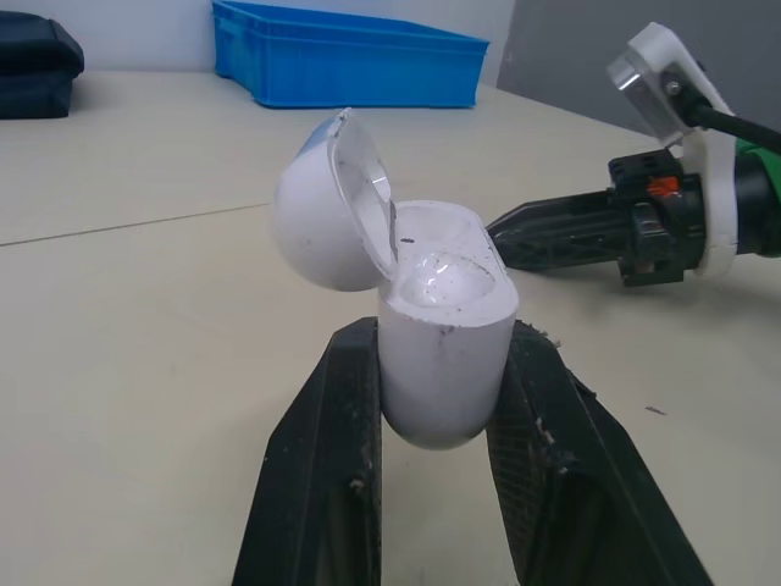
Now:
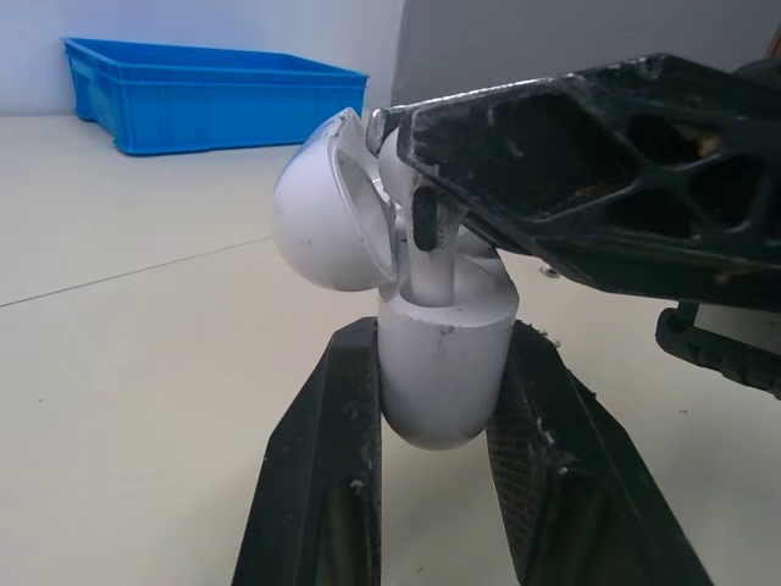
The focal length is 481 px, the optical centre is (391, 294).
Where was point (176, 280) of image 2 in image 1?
hidden
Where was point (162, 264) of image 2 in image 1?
hidden
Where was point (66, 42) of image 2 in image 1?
[215, 3]
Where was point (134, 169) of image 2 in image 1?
[271, 119]
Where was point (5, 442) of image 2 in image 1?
[208, 321]
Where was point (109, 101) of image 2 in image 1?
[251, 57]
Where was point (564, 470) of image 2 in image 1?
on the gripper
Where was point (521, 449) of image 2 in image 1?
on the gripper
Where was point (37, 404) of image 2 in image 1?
[226, 296]
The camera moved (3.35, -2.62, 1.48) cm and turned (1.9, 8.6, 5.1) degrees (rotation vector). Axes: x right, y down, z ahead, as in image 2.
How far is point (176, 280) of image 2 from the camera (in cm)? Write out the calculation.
In image 1: hidden, so can't triangulate
Depth: about 26.8 cm
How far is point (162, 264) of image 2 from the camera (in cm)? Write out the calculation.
In image 1: hidden, so can't triangulate
Depth: about 28.3 cm
